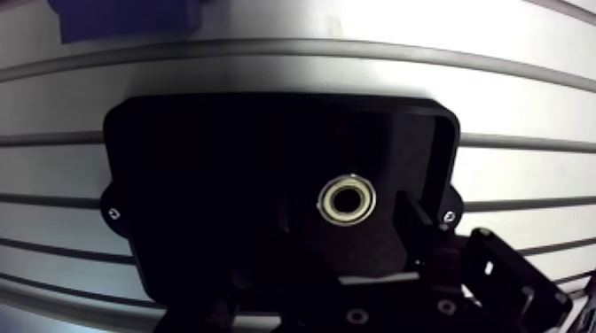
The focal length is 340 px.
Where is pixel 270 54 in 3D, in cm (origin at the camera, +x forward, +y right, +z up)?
(17.6, -0.8, 6.2)

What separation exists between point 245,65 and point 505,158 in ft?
0.590

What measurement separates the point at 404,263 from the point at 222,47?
185mm

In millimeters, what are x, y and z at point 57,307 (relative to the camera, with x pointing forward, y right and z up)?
(263, -227, -138)

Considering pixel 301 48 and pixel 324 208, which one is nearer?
pixel 301 48

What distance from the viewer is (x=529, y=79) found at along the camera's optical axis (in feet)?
0.574

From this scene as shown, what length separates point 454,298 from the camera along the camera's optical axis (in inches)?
3.29

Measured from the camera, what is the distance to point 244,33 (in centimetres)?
16.7

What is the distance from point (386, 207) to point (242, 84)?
11.3cm

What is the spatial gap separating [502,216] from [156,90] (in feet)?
0.834

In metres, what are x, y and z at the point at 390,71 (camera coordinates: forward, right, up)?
(0.176, 0.058, 0.055)

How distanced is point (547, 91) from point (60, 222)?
1.211 ft

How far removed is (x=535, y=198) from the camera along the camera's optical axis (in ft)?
0.694

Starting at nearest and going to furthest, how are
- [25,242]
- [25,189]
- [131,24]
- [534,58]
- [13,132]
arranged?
[131,24], [534,58], [13,132], [25,189], [25,242]

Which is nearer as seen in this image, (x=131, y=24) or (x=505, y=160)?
(x=131, y=24)

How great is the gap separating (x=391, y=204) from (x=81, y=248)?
23.5 cm

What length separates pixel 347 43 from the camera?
17.4cm

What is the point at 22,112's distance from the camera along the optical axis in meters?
0.183

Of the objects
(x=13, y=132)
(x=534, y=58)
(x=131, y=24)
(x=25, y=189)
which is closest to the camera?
(x=131, y=24)

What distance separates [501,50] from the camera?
16.6 centimetres

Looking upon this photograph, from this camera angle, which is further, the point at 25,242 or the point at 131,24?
the point at 25,242

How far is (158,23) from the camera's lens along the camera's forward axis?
0.461ft

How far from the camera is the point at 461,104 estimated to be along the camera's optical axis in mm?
183
